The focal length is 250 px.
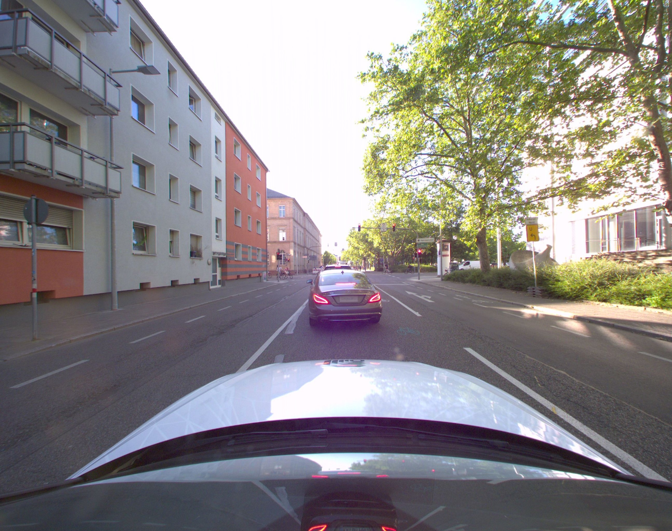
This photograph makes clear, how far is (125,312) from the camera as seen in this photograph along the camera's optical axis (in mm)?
8876

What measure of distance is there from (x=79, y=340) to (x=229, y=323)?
326cm

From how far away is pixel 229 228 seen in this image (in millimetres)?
18840

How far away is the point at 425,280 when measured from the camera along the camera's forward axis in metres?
24.8

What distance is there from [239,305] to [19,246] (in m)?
6.34

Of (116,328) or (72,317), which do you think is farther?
(72,317)

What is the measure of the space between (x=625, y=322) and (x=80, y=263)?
15.7m

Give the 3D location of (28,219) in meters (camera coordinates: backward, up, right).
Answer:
(-7.05, 1.21, -8.77)

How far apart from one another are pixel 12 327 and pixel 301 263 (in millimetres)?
46502

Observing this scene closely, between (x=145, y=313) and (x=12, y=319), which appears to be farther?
(x=145, y=313)

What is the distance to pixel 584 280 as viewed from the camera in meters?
9.21

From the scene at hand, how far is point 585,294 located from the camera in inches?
358

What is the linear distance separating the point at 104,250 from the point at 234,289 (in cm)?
877

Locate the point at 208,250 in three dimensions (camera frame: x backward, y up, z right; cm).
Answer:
(-1581, 84, -831)

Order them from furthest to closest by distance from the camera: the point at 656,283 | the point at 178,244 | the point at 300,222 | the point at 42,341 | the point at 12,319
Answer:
the point at 300,222 → the point at 178,244 → the point at 656,283 → the point at 12,319 → the point at 42,341

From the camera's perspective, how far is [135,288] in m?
10.3

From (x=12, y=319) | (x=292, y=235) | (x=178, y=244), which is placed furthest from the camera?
(x=292, y=235)

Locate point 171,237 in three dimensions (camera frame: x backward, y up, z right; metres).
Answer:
(-12.84, 1.35, -8.64)

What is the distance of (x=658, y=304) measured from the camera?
7059mm

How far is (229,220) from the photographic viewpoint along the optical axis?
18.8 metres

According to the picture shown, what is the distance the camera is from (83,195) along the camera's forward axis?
26.5ft

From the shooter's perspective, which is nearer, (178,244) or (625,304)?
(625,304)

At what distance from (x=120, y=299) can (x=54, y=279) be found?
256 centimetres
